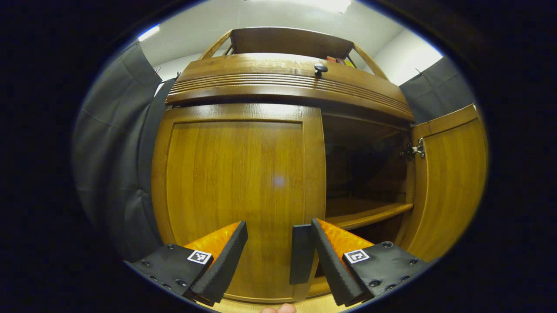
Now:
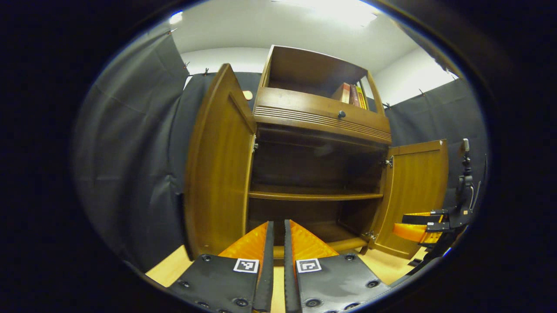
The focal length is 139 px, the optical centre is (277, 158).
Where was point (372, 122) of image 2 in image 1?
[377, 86]
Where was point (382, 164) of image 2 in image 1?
[406, 156]
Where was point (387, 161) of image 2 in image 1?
[414, 148]
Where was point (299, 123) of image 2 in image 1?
[235, 88]
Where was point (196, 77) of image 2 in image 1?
[167, 82]
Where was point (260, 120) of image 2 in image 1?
[175, 98]
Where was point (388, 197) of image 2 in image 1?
[421, 207]
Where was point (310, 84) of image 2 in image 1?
hidden
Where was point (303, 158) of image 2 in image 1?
hidden
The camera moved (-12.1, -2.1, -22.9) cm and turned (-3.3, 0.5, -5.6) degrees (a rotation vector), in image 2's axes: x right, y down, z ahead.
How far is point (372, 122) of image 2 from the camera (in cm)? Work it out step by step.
Same point in image 1: (377, 86)
Lens distortion: too large to triangulate
Depth ≈ 44.8 cm
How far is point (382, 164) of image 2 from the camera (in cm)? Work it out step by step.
Same point in image 1: (406, 156)
Lens distortion: too large to triangulate
Depth ≈ 47.4 cm
